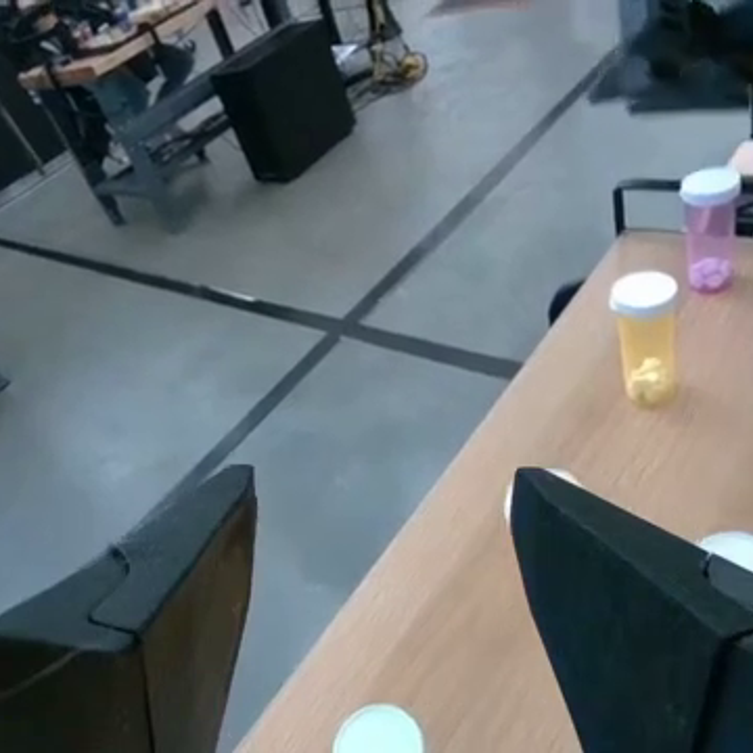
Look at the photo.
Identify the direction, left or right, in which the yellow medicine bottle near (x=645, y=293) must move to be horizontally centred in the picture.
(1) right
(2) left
(2)
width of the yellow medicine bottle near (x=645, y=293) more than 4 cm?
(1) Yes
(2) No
(2)
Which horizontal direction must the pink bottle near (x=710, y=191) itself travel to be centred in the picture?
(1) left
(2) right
(1)
